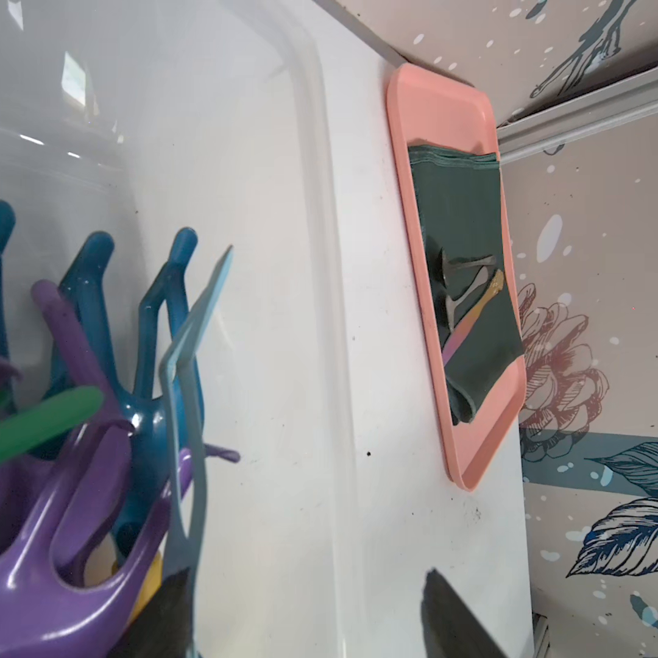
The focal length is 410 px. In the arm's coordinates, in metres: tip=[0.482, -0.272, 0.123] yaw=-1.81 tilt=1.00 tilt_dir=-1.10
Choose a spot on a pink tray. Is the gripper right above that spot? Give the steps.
Pink tray: at (437, 110)
Spot straight below the gripper: (102, 513)
Offset right in the picture ≈ 0.303 m
Offset up in the picture ≈ 0.316 m
Picture right, in the arm's axes = (cos(yaw), sin(yaw)) = (cos(-1.81), sin(-1.81)) = (-0.237, -0.972)
Picture up, in the arm's axes = (-sin(yaw), cos(yaw)) = (0.972, -0.237)
Move = offset right × picture right + offset up × picture up = 0.303 × (-0.237, -0.972) + 0.316 × (0.972, -0.237) = (0.235, -0.369) m
Goal = tip + move = (0.482, -0.272) + (0.235, -0.369) = (0.717, -0.641) m
Distance to move = √(0.235² + (-0.369)²) = 0.437 m
Lined up (within 0.02 m)? 0.437 ≥ 0.02, so no
